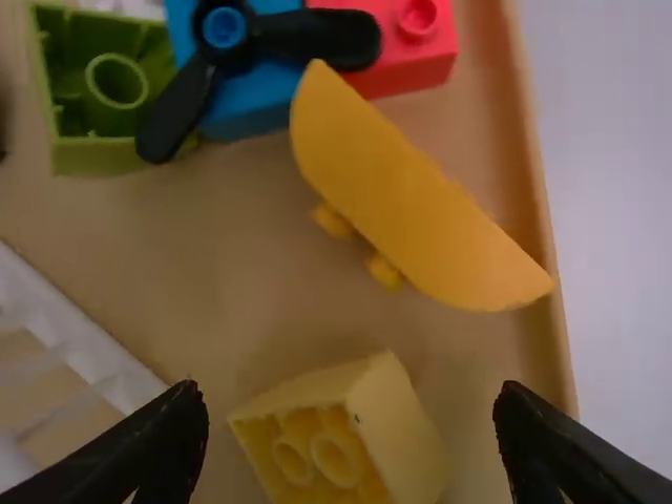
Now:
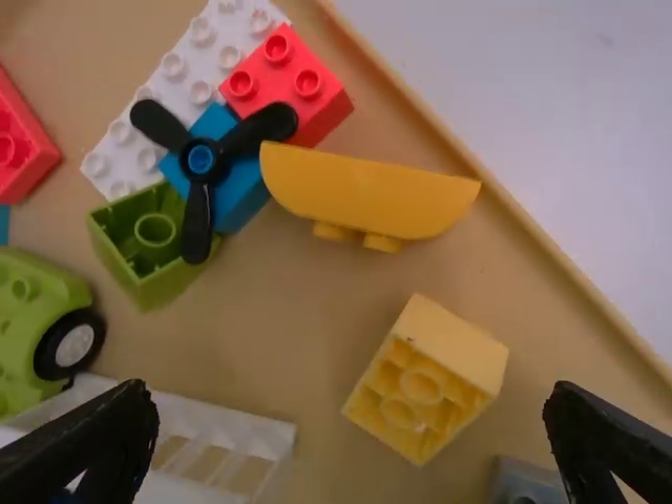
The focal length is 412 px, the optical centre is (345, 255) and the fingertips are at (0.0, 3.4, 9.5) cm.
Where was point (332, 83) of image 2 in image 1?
[446, 38]
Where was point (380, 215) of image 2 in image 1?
[406, 246]
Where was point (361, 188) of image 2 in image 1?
[403, 195]
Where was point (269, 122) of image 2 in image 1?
[339, 32]
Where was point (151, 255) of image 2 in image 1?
[96, 111]
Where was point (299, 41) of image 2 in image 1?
out of view
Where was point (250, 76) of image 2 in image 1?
out of view
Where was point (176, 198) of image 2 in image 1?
[168, 59]
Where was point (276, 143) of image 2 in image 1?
[332, 71]
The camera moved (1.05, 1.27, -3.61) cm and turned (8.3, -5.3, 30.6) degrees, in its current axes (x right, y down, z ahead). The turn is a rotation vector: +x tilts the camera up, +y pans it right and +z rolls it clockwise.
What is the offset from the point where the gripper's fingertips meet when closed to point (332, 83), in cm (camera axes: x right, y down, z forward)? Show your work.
In image 1: (446, 38)
Lens distortion: small
Corrected for the turn = (446, 38) rotated by (-8.3, 5.3, -30.6) degrees = (373, 76)
Disparity in x = 373 − 332 = 41 px
Pixels from centre = 373 − 345 = 28 px
Depth = (focal length × move right − pixels from centre × move ahead) / disparity = (412 × 1.05 − 28 × (-3.61)) / 41 = (432.6 − (-101.08)) / 41 = 533.68 / 41 = 13.0 cm
Right of the camera = (x − centre x) × depth / focal length = (332 − 345) × 13.0 / 412 = -0.4 cm
Down from the camera = (y − centre y) × depth / focal length = (83 − 255) × 13.0 / 412 = -5.4 cm
Offset = (right, down, depth) − fingertips = (-0.4, -5.4, 13.0) − (0.0, 3.4, 9.5) = (-0.4, -8.8, 3.5) cm
If I closed now, would that point be between the fingertips? no
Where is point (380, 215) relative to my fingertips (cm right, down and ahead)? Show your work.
In image 1: (406, 246)
Lens distortion: small
Corrected for the turn = (406, 246) rotated by (-8.3, 5.3, -30.6) degrees = (446, 263)
Disparity in x = 446 − 380 = 66 px
Pixels from centre = 446 − 345 = 101 px
Depth = (focal length × move right − pixels from centre × move ahead) / disparity = (412 × 1.05 − 101 × (-3.61)) / 66 = (432.6 − (-364.61)) / 66 = 797.21 / 66 = 12.1 cm
Right of the camera = (x − centre x) × depth / focal length = (380 − 345) × 12.1 / 412 = 1.0 cm
Down from the camera = (y − centre y) × depth / focal length = (215 − 255) × 12.1 / 412 = -1.2 cm
Offset = (right, down, depth) − fingertips = (1.0, -1.2, 12.1) − (0.0, 3.4, 9.5) = (1.0, -4.6, 2.6) cm
If I closed now, would that point be between the fingertips? no
